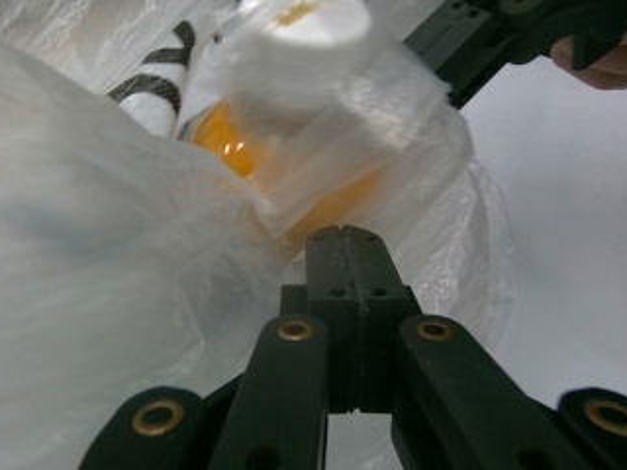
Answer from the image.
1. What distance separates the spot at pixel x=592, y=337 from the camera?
24.3 centimeters
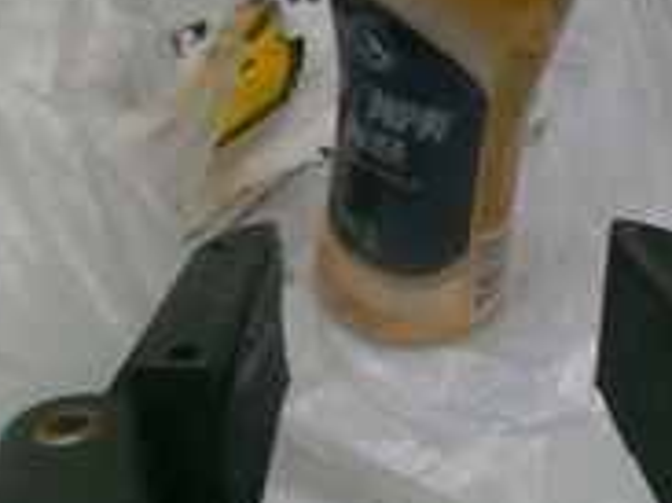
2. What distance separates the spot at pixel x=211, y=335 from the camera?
7.6 centimeters
